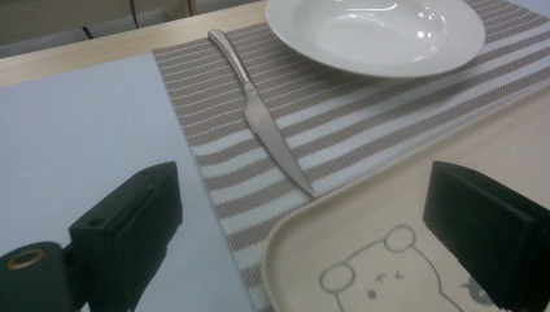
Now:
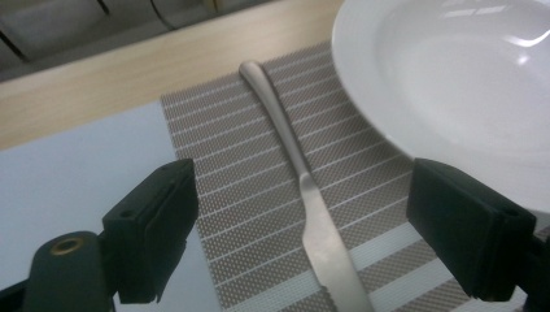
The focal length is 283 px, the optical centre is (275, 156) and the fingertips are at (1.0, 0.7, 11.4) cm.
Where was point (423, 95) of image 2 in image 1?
[327, 44]
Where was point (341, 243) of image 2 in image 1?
[269, 115]
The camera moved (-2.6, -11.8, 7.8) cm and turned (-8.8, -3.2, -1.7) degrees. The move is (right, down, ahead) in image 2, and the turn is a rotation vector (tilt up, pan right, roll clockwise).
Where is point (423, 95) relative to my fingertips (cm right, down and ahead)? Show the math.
In image 1: (327, 44)
Lens distortion: small
With the camera's turn undone = (327, 44) rotated by (8.8, 3.2, 1.7) degrees = (353, -10)
Parallax in y = -10 - 95 = -105 px
Pixels from centre = -10 - 156 = -166 px
Depth = (focal length · move down - pixels from centre · move ahead) / parallax = (283 · (-11.8) - (-166) · 7.8) / (-105) = (-3339.4 - (-1294.8)) / (-105) = -2044.6 / (-105) = 19.5 cm
Right of the camera = (x - centre x) · depth / focal length = (423 - 275) · 19.5 / 283 = 10.2 cm
Down from the camera = (y - centre y) · depth / focal length = (95 - 156) · 19.5 / 283 = -4.2 cm
Offset = (right, down, depth) - fingertips = (10.2, -4.2, 19.5) - (1.0, 0.7, 11.4) = (9.2, -4.9, 8.1) cm
Would the fingertips close on that exact spot? no
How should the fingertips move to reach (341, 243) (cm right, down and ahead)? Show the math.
In image 1: (269, 115)
Lens distortion: small
With the camera's turn undone = (269, 115) rotated by (8.8, 3.2, 1.7) degrees = (287, 69)
Parallax in y = 69 - 243 = -174 px
Pixels from centre = 69 - 156 = -87 px
Depth = (focal length · move down - pixels from centre · move ahead) / parallax = (283 · (-11.8) - (-87) · 7.8) / (-174) = (-3339.4 - (-678.6)) / (-174) = -2660.8 / (-174) = 15.3 cm
Right of the camera = (x - centre x) · depth / focal length = (341 - 275) · 15.3 / 283 = 3.6 cm
Down from the camera = (y - centre y) · depth / focal length = (243 - 156) · 15.3 / 283 = 4.7 cm
Offset = (right, down, depth) - fingertips = (3.6, 4.7, 15.3) - (1.0, 0.7, 11.4) = (2.6, 4.0, 3.9) cm
Would the fingertips close on that exact spot? no
